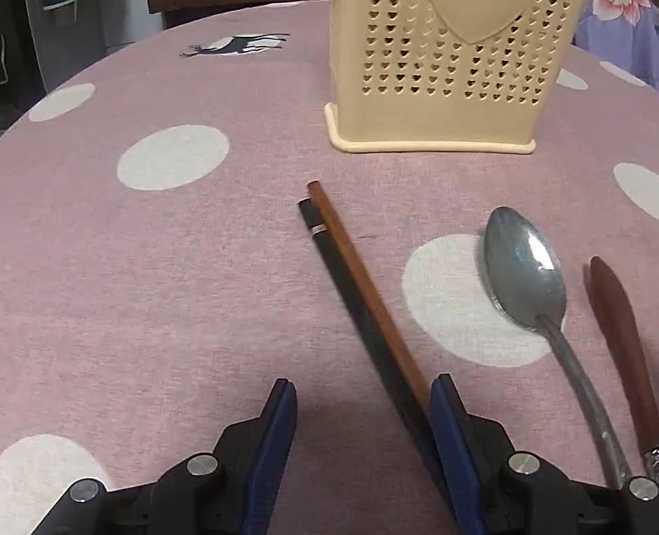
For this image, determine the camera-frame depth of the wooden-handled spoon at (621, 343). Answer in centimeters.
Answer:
Around 13.5 centimeters
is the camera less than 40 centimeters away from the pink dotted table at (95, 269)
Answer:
Yes
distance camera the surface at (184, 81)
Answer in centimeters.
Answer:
Around 30.0 centimeters
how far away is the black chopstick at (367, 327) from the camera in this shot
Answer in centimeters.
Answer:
Around 14.3 centimeters
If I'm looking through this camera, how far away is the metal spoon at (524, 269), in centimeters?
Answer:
Around 14.7 centimeters
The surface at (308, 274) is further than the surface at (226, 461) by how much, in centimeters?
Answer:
Around 8.4 centimeters
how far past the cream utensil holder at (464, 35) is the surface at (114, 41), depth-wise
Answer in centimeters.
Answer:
Around 59.4 centimeters
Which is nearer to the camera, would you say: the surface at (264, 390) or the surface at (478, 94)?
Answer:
The surface at (264, 390)
